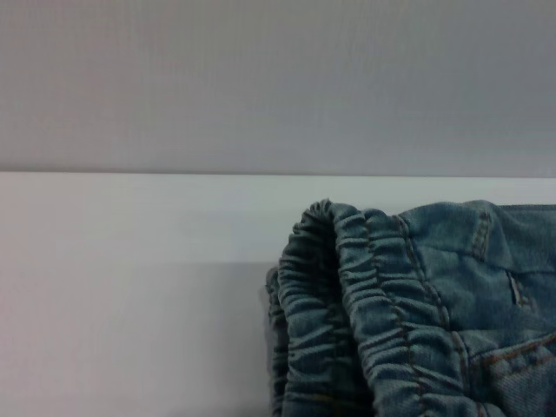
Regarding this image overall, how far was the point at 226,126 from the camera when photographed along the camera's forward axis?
32.0cm

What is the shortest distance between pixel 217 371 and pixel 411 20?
20.3cm

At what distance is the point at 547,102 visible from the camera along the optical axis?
1.079 feet

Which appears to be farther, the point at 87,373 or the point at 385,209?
the point at 385,209

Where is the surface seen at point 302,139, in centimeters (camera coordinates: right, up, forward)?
(1.9, 4.6, 33.3)

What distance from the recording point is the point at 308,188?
34.0 centimetres

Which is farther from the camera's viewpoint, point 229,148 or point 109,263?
point 229,148

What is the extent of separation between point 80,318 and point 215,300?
0.214 feet

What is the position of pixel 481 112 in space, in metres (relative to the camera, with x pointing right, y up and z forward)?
(0.129, 0.062, 0.330)

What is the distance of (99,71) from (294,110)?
0.111 m

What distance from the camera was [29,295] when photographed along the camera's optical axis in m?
0.264

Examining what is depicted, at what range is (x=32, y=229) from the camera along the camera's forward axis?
296 mm

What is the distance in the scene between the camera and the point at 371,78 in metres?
0.304

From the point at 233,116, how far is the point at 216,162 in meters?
0.036

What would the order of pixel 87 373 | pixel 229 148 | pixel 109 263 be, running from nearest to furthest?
pixel 87 373 → pixel 109 263 → pixel 229 148

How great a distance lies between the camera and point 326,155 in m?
0.344

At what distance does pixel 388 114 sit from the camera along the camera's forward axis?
1.063ft
